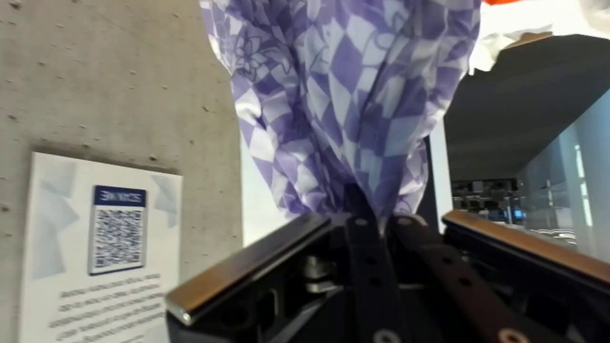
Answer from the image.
1. What distance is the spot at pixel [485, 201] from the camera at? Answer in centimeters. Just the number.
465.2
2. Farther one, the spot at pixel [569, 17] or the spot at pixel [277, 239]?
spot at pixel [569, 17]
3. Straight-line distance, the spot at pixel [534, 20] to the spot at pixel [366, 314]? Answer in centimeters. Just the number.
83.4
4. The spot at pixel [366, 314] — depth? Answer in centimeters. Just the number.
7.7
5. At what distance from the camera does the spot at pixel [534, 20] appear? Answer in centimeters. Just the number.
69.9
6. So how far is the spot at pixel [277, 239] from the spot at pixel [569, 17]? Answer in centimeters. Just the number.
81.6
